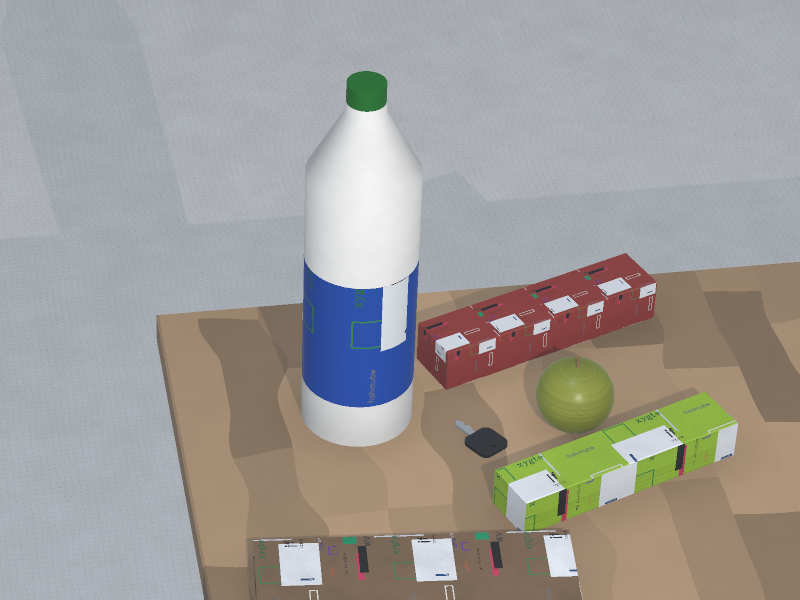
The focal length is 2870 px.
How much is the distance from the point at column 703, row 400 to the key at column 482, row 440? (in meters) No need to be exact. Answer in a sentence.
distance from the point at column 703, row 400 to the key at column 482, row 440 is roughly 0.2 m
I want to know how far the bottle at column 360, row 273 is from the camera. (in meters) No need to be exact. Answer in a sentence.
The bottle at column 360, row 273 lies at roughly 2.1 m from the camera.
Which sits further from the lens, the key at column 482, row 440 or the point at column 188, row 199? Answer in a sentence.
Between the point at column 188, row 199 and the key at column 482, row 440, the one lying at greater depth is the point at column 188, row 199.
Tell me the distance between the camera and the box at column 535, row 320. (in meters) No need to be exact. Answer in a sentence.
The photo places the box at column 535, row 320 at a depth of 2.3 m.
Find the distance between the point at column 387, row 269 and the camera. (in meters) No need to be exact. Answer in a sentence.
Measured from the camera, the point at column 387, row 269 is 2.1 m away.
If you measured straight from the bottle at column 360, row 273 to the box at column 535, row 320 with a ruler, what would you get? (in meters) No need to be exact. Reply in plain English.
Straight-line distance, the bottle at column 360, row 273 to the box at column 535, row 320: 0.2 m.
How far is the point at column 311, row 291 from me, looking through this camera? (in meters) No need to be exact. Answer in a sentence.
In this image, the depth of the point at column 311, row 291 is roughly 2.2 m.
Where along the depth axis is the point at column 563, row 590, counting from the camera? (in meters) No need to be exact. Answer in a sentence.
The z-distance from the camera to the point at column 563, row 590 is 2.1 m.
